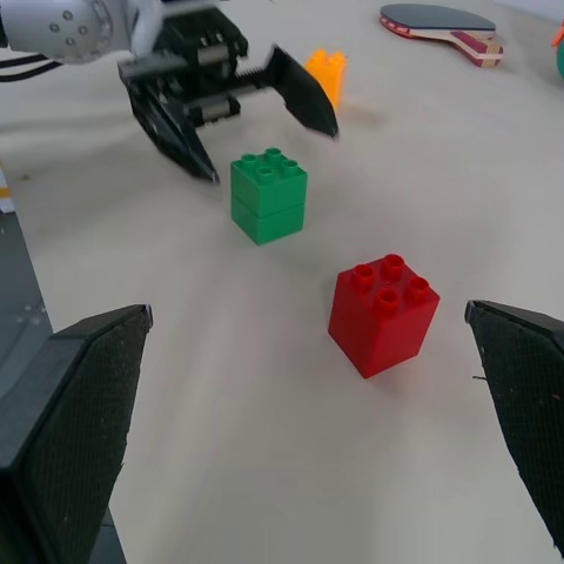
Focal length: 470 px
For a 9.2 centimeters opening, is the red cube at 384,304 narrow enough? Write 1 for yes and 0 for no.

1

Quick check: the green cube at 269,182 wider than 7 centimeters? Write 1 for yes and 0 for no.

0

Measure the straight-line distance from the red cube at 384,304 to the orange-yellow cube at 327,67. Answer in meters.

0.269 meters

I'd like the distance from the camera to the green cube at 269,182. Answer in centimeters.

24.4 centimeters

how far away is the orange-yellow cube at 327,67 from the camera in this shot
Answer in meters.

0.375 meters

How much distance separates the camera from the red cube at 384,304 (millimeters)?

177 millimeters

